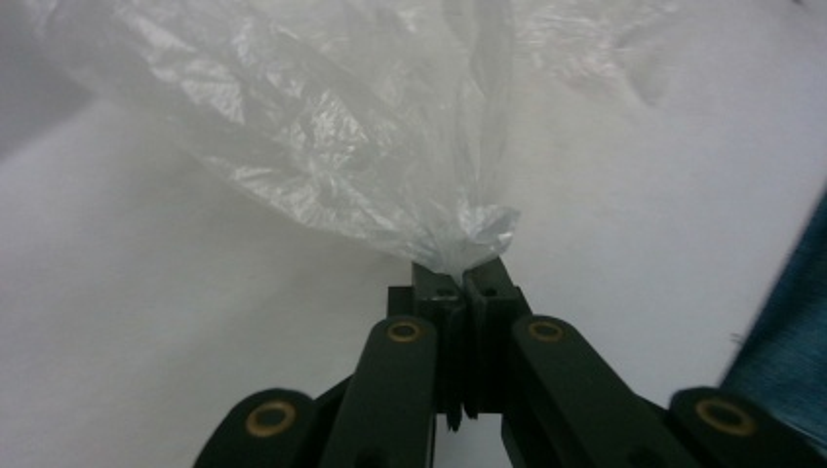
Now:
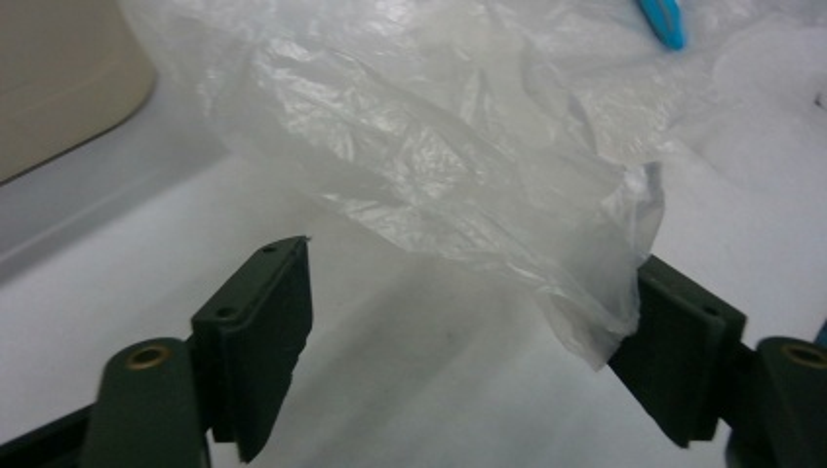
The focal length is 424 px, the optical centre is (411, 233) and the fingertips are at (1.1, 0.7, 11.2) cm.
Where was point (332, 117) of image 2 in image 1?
[217, 67]
